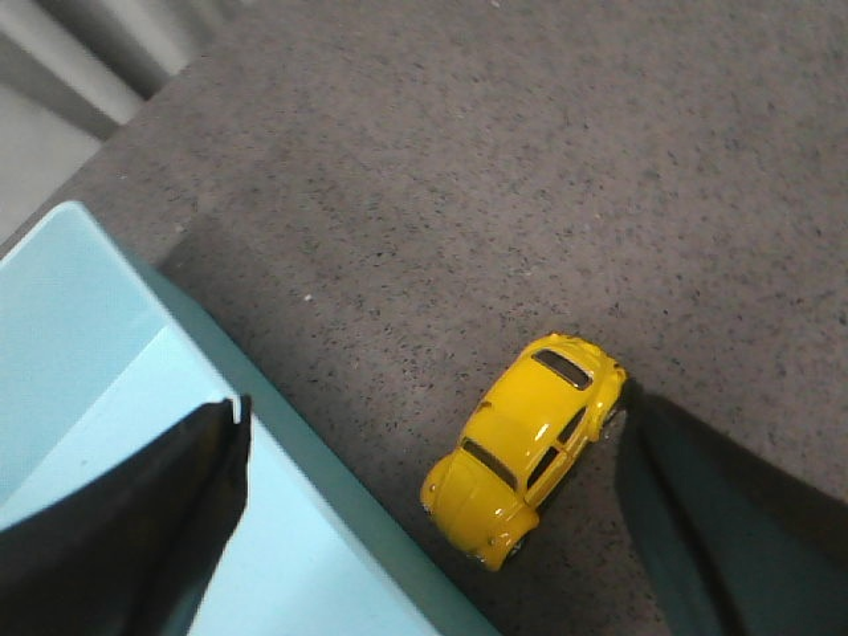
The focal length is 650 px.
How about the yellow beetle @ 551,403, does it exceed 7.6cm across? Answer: No.
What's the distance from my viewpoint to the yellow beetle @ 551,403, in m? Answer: Looks like 0.262m.
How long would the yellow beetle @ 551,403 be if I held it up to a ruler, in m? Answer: Roughly 0.103m at its longest.
